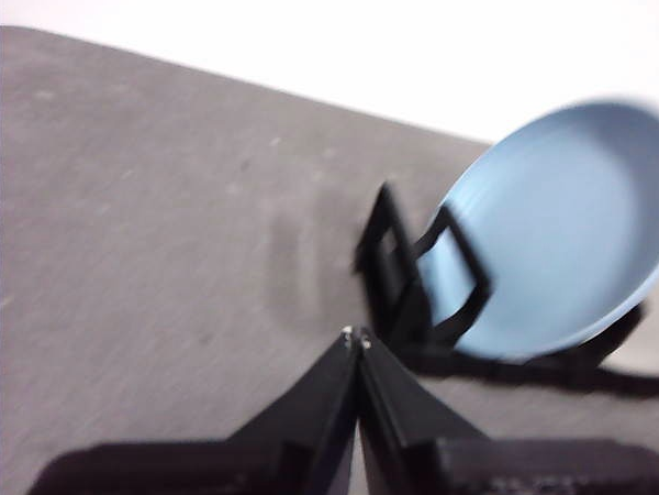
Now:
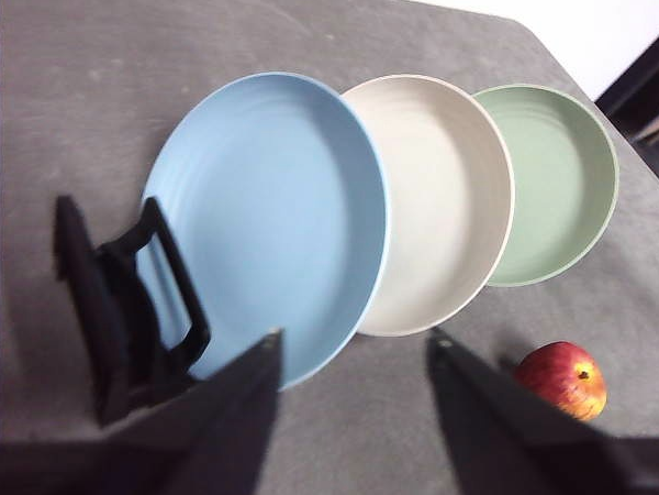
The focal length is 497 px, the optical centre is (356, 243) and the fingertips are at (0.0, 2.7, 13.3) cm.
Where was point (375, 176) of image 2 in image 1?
out of view
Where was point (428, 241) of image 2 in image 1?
out of view
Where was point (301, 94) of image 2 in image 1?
[597, 119]
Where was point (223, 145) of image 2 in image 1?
[515, 170]
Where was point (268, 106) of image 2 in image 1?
[560, 136]
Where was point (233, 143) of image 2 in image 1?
[522, 170]
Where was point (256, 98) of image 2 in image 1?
[550, 131]
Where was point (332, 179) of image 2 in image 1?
[618, 184]
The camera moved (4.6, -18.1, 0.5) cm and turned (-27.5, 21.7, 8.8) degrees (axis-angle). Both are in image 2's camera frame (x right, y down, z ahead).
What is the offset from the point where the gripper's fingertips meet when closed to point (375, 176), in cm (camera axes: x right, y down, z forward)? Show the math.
Same point in image 1: out of view, so can't triangulate
Estimated depth ~ 29.4 cm
Right of the camera = (x - centre x) * depth / focal length = (375 - 356) * 29.4 / 497 = 1.1 cm
Down from the camera = (y - centre y) * depth / focal length = (176 - 243) * 29.4 / 497 = -4.0 cm
Offset = (right, down, depth) - fingertips = (1.1, -4.0, 29.4) - (0.0, 2.7, 13.3) = (1.1, -6.7, 16.1) cm
Between the fingers? no
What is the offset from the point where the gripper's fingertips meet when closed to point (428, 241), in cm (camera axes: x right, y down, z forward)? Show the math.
Same point in image 1: out of view, so can't triangulate
Estimated depth ~ 38.5 cm
Right of the camera = (x - centre x) * depth / focal length = (428 - 356) * 38.5 / 497 = 5.6 cm
Down from the camera = (y - centre y) * depth / focal length = (241 - 243) * 38.5 / 497 = -0.2 cm
Offset = (right, down, depth) - fingertips = (5.6, -0.2, 38.5) - (0.0, 2.7, 13.3) = (5.6, -2.9, 25.2) cm
Between the fingers? no
